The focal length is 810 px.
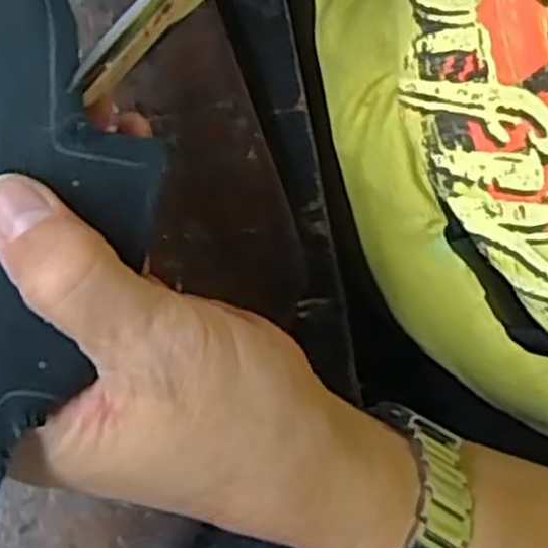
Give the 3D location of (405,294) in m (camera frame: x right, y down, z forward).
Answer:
(0.052, 0.007, 0.340)

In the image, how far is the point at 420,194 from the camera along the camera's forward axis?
317 mm

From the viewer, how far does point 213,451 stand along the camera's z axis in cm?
19.0

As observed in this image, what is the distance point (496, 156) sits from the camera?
0.247 m

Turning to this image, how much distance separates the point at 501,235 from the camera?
252mm

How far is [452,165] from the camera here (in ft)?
0.855

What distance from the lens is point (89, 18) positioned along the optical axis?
288 millimetres

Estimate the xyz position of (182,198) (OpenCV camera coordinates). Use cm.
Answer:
(-3.4, -2.8, 28.7)

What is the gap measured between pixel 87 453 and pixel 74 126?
0.078 metres

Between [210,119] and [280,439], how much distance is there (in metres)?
0.138

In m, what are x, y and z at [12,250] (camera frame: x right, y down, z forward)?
(-0.059, -0.006, 0.176)

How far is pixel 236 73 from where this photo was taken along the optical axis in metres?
0.295

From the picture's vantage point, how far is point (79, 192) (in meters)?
0.193

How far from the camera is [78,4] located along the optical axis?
11.32 inches
